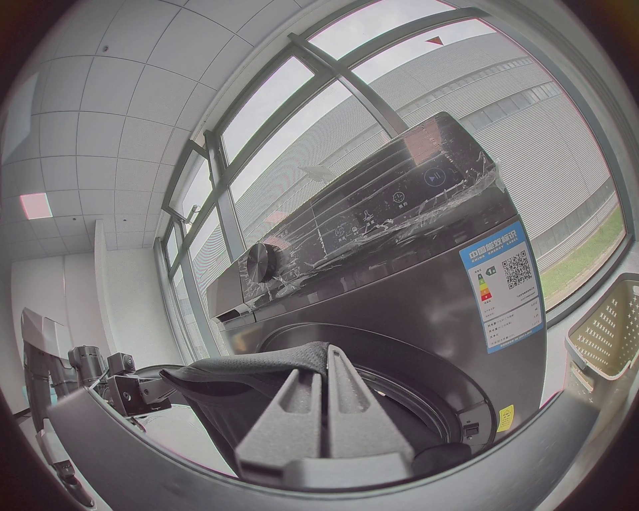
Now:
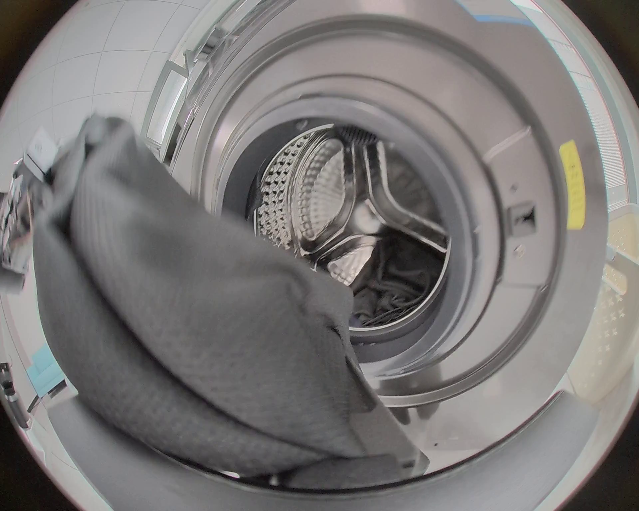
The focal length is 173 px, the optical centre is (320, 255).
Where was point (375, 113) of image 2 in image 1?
[408, 393]
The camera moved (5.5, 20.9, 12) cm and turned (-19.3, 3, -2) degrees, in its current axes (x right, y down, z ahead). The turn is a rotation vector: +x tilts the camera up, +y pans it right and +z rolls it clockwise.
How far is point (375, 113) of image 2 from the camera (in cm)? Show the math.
Same point in image 1: (408, 393)
Lens distortion: too large to triangulate
Estimated depth ≈ 9.5 cm
